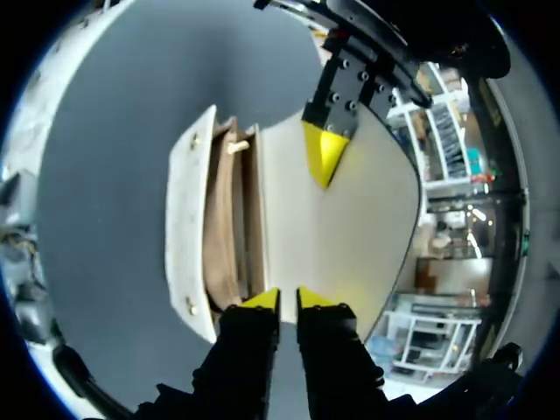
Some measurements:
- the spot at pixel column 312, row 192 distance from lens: 12.9 cm
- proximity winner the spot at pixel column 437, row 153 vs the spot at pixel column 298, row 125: The spot at pixel column 298, row 125
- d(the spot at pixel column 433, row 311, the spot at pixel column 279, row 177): 327.7 cm
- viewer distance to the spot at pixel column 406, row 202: 7.1 cm
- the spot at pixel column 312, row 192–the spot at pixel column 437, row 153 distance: 285.2 cm
